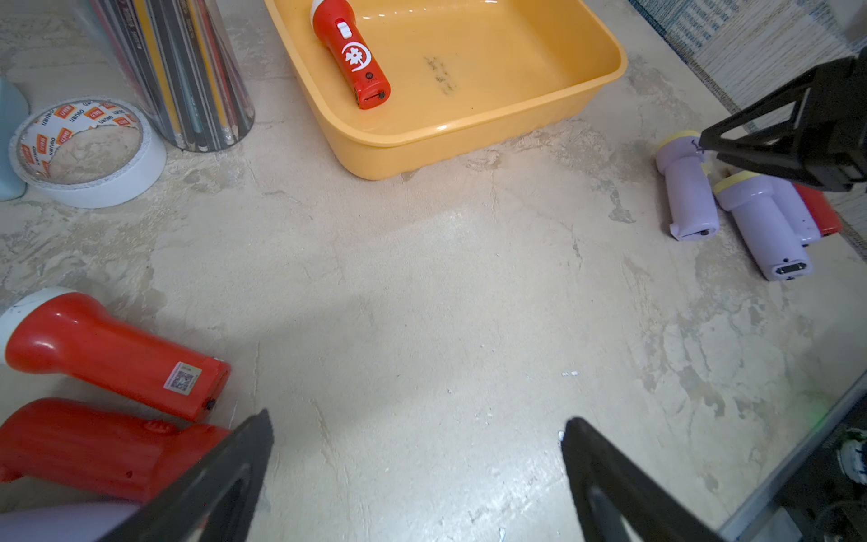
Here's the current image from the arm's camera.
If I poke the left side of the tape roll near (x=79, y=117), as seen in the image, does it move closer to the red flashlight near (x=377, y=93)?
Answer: yes
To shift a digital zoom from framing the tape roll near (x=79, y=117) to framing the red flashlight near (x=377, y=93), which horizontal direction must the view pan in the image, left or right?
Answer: right
